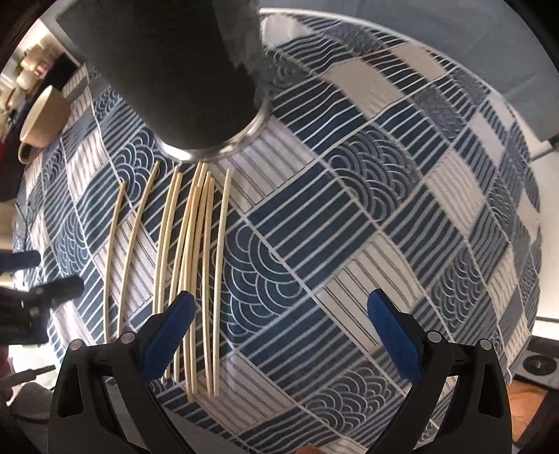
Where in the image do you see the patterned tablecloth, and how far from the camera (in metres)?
[349,217], 0.171 metres

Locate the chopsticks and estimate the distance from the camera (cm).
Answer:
(196, 265), 16.7 cm

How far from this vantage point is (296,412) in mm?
144

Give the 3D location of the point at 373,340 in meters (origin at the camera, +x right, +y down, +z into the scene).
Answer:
(0.081, 0.092, 0.153)

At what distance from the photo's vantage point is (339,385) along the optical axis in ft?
0.48

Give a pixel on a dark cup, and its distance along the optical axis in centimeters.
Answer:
(182, 77), 9.0 centimeters

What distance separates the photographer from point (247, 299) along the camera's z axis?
0.534 feet

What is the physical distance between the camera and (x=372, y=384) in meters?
0.15

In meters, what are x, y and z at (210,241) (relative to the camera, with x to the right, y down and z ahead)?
(-0.056, 0.008, 0.171)

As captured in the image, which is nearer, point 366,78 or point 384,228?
point 384,228

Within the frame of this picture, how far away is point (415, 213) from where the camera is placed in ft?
0.55

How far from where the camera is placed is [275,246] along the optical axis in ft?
0.56

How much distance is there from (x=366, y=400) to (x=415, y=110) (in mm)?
314

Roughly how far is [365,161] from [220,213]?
0.450ft

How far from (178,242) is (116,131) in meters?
0.19

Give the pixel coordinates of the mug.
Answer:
(42, 119)

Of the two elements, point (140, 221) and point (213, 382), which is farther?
point (140, 221)

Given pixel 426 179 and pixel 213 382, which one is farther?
pixel 426 179

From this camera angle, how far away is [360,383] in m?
0.15

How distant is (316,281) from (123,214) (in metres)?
0.20

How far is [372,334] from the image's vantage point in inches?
6.08
